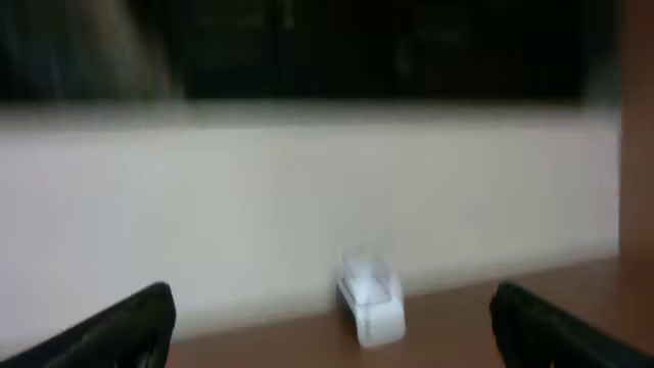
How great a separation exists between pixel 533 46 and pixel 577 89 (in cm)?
18.2

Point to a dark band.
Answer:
[357,51]

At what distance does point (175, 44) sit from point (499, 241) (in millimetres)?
800

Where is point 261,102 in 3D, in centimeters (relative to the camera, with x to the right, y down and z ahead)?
(-13.0, -15.6, 63.3)

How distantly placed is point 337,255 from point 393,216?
143 mm

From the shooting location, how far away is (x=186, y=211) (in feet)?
1.905

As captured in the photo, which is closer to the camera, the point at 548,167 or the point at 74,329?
the point at 74,329

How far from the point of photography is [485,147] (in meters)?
0.749

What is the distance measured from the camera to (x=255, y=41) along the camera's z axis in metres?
0.624

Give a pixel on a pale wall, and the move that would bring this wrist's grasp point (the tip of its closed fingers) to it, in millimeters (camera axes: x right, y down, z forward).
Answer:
[306,194], offset (-44, -14, 543)

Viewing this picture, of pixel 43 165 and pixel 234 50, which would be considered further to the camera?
pixel 234 50

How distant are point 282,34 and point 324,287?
504mm

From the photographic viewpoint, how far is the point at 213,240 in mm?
597

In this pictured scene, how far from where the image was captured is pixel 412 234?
71.2 cm

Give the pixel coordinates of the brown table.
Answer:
(461, 327)

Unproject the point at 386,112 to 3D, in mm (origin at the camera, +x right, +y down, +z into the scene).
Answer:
(123, -154, 713)

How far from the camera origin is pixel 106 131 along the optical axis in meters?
0.538

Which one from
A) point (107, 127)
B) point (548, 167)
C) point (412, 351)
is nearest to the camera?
point (412, 351)

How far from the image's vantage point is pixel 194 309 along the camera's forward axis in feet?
1.965

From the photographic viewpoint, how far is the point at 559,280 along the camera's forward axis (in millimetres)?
730

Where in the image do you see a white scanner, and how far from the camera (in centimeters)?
(370, 301), 54.1 centimeters
